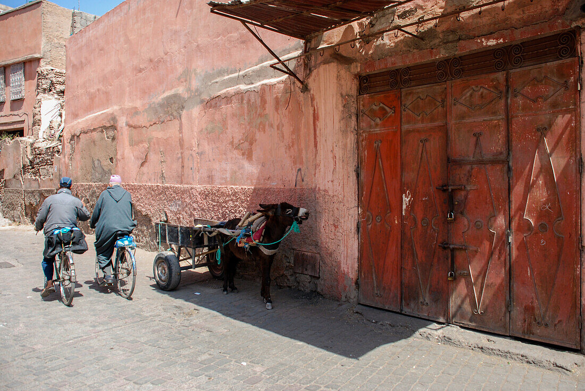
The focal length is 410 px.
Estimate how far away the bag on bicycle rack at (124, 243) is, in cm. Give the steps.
Edge pixels: (114, 244), (136, 245)
Actual span: about 32.8 cm
Span in pixels = sqrt((136 - 114)^2 + (245 - 244)^2) = 22 px
Distance from the camera = focal length * actual span / span in pixels = 410 * 32.8 / 22 = 611.3 cm
